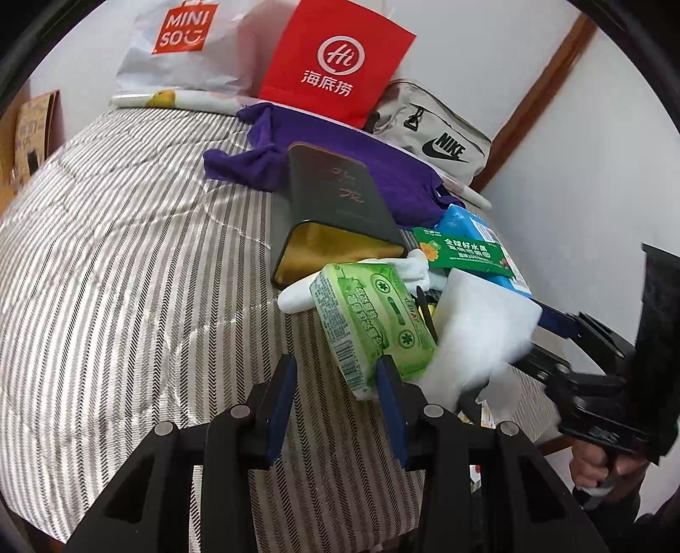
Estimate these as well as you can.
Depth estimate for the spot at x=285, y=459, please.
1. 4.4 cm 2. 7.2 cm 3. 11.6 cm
3
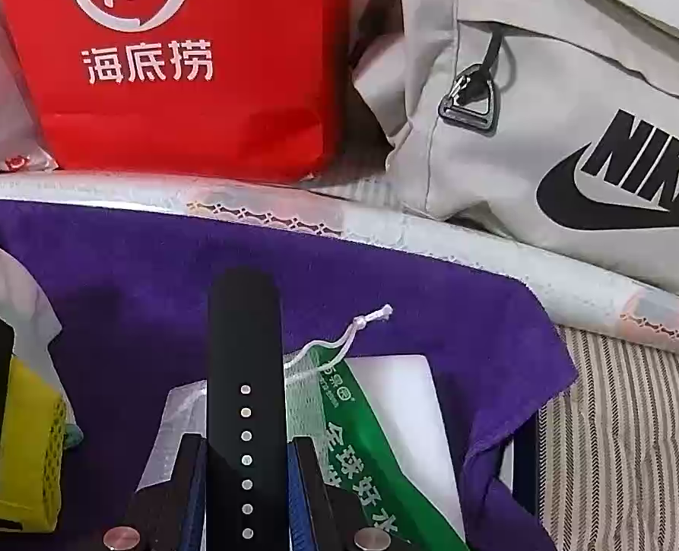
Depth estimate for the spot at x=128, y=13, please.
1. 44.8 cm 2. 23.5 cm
2
